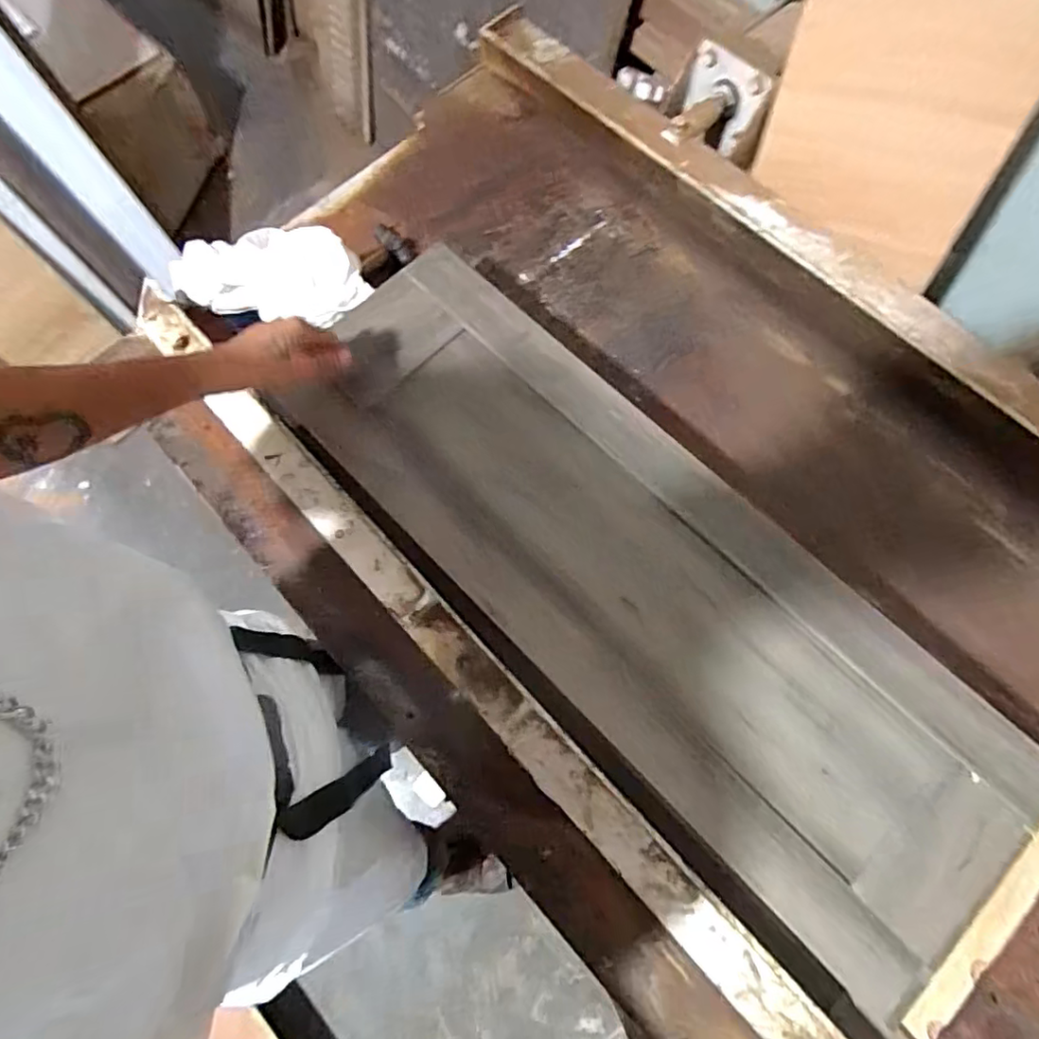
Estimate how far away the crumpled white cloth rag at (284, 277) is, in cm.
76.5
